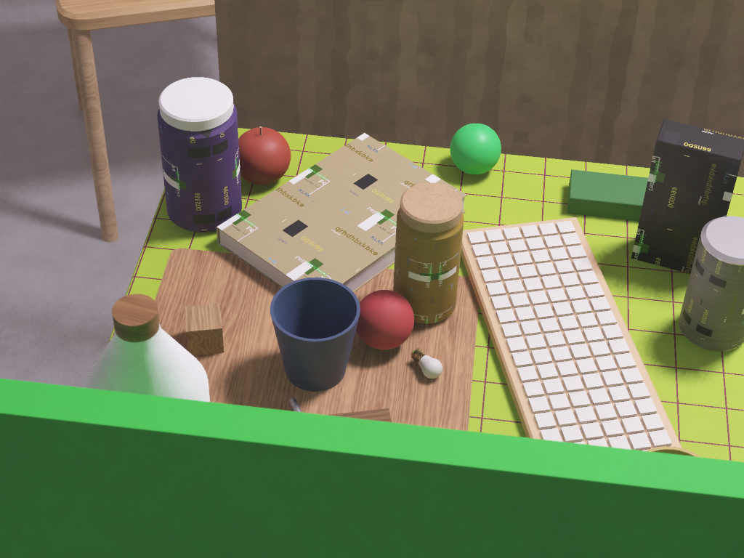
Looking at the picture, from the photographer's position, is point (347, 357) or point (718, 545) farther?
point (347, 357)

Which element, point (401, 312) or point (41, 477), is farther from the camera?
point (401, 312)

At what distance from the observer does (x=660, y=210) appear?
136.5cm

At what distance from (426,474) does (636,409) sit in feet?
2.234

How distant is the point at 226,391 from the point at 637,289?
0.427 m

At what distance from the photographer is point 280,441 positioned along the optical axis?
610mm

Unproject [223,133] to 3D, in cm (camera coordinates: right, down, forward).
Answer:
(-14.5, -14.2, 134.9)

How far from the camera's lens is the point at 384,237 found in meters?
1.398

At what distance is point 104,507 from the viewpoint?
2.157 ft

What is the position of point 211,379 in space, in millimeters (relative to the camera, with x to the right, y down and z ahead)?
(-149, 94, 1285)

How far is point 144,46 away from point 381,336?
1.674m

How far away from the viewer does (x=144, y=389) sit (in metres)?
0.928

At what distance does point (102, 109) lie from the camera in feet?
8.693

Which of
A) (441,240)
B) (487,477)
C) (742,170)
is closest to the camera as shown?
(487,477)

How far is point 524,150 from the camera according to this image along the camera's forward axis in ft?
5.872

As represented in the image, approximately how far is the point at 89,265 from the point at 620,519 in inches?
71.88

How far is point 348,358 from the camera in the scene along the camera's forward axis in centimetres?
127.4
